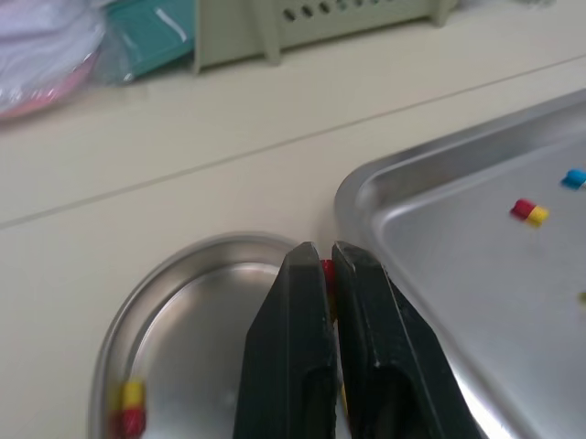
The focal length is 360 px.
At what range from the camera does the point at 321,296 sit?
70 millimetres

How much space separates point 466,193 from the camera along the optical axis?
239 millimetres

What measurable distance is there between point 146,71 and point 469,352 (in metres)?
0.341

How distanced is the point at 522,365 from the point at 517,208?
0.336ft

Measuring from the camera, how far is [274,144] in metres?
0.272

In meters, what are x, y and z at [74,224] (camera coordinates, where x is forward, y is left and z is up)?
(0.225, 0.138, -0.004)

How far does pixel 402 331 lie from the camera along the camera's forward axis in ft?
0.210

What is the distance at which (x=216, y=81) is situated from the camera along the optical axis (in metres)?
0.338

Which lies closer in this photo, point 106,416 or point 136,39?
point 106,416

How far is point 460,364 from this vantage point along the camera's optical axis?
0.525ft

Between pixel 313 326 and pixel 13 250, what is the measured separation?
0.225m

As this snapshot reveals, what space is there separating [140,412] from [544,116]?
0.319m

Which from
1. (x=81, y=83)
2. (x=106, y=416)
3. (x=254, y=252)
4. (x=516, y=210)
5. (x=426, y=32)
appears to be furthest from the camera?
(x=426, y=32)

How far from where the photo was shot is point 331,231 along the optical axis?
0.703 feet

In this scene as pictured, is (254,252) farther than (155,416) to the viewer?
Yes

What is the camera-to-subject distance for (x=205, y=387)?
0.161m

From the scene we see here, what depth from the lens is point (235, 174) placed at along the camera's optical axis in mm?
252

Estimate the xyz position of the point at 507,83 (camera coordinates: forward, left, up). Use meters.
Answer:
(0.326, -0.193, 0.122)

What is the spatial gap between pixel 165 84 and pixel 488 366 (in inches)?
13.15

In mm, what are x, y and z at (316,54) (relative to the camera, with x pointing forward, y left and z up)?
(369, -22, 168)

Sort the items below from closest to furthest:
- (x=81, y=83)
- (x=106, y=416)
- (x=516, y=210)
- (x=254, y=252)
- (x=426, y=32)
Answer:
(x=106, y=416) < (x=254, y=252) < (x=516, y=210) < (x=81, y=83) < (x=426, y=32)

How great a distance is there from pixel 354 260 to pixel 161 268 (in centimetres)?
13.2

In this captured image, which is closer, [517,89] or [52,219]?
[52,219]
